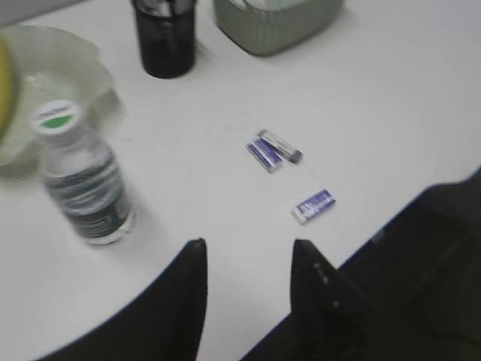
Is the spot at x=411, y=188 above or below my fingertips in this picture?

Above.

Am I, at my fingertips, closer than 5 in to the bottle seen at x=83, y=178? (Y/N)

N.

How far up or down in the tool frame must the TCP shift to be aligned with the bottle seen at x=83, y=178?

Down: 1.3 in.

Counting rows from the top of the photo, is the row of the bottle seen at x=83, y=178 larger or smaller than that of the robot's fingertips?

Smaller.

